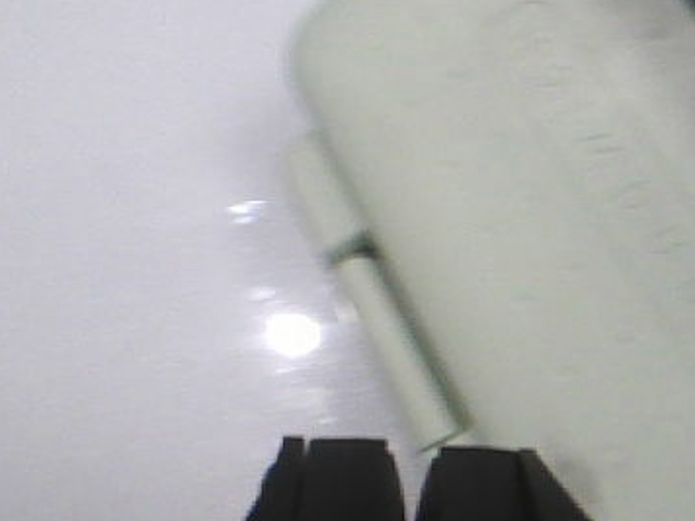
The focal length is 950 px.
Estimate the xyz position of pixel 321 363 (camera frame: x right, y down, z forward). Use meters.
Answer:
(-0.011, 0.045, 0.415)

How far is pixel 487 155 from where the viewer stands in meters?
0.313

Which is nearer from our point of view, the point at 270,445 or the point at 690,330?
the point at 690,330

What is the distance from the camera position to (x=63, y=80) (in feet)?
1.701

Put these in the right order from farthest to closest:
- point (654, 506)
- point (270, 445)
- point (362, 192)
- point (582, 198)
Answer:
point (270, 445) > point (362, 192) > point (582, 198) > point (654, 506)

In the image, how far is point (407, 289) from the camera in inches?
12.47

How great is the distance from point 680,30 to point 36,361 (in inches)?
12.14

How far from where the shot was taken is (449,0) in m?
0.335

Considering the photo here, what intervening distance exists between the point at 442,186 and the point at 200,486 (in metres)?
0.173

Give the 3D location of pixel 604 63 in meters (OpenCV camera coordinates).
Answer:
(0.082, -0.063, 0.305)

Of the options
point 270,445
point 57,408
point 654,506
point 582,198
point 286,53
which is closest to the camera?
point 654,506

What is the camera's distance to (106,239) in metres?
0.468

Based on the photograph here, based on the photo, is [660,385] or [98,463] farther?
[98,463]

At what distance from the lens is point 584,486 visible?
0.268m

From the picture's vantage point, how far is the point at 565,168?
0.984 ft

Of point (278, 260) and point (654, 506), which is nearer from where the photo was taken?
point (654, 506)

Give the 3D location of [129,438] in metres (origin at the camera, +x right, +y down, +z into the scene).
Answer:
(-0.093, 0.076, 0.418)

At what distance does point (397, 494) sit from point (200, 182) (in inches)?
15.02

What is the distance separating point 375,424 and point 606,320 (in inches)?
5.69

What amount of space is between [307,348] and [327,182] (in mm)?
98

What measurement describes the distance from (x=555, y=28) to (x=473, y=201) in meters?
0.064

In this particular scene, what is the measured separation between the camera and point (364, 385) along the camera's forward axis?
0.407 meters

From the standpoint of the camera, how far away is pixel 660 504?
10.19 inches
